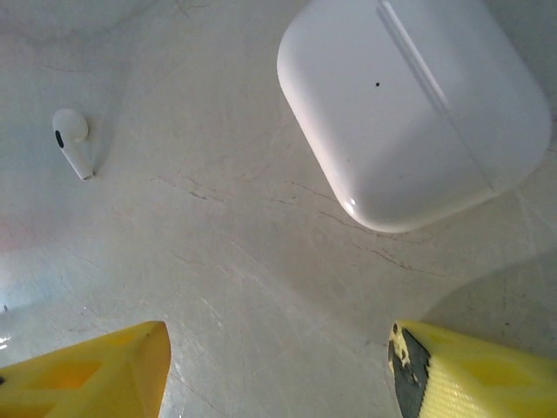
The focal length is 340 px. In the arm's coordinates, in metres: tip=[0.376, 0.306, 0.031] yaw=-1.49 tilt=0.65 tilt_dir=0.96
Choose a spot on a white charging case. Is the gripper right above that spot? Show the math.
White charging case: pixel (420, 109)
Where the gripper would land: (307, 318)
Error right in the picture: about 0.036 m
Error up in the picture: about 0.056 m
Picture right, in the arm's axes = (cos(yaw), sin(yaw)) = (cos(-1.49), sin(-1.49)) = (0.081, -0.997)
Picture up, in the arm's axes = (-sin(yaw), cos(yaw)) = (0.997, 0.081)
Move = error right * picture right + error up * picture up = 0.036 * (0.081, -0.997) + 0.056 * (0.997, 0.081) = (0.059, -0.031) m
Goal = tip + move = (0.376, 0.306) + (0.059, -0.031) = (0.435, 0.275) m
Distance to move = sqrt(0.059^2 + (-0.031)^2) = 0.067 m
Lined up (within 0.02 m)? 0.067 >= 0.02, so no
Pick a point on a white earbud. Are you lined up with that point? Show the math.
White earbud: pixel (70, 126)
Where the gripper would land: (307, 318)
Error right in the picture: about -0.112 m
Error up in the picture: about 0.070 m
Picture right, in the arm's axes = (cos(yaw), sin(yaw)) = (cos(-1.49), sin(-1.49)) = (0.081, -0.997)
Picture up, in the arm's axes = (-sin(yaw), cos(yaw)) = (0.997, 0.081)
Move = error right * picture right + error up * picture up = -0.112 * (0.081, -0.997) + 0.070 * (0.997, 0.081) = (0.061, 0.117) m
Goal = tip + move = (0.376, 0.306) + (0.061, 0.117) = (0.437, 0.423) m
Distance to move = sqrt(0.061^2 + 0.117^2) = 0.132 m
Lined up (within 0.02 m)? 0.132 >= 0.02, so no
